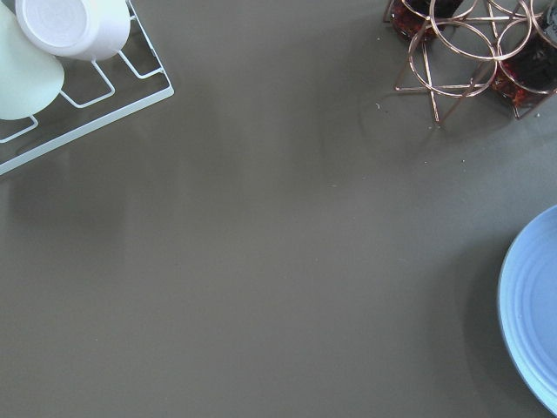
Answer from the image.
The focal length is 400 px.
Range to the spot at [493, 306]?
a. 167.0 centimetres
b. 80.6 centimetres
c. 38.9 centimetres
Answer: c
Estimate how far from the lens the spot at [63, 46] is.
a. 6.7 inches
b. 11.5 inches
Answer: b
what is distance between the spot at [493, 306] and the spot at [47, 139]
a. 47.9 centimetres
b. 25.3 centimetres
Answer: a
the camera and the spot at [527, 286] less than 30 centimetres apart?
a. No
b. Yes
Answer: a
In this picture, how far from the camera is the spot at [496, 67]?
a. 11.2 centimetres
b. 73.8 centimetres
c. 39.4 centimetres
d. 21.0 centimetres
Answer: c
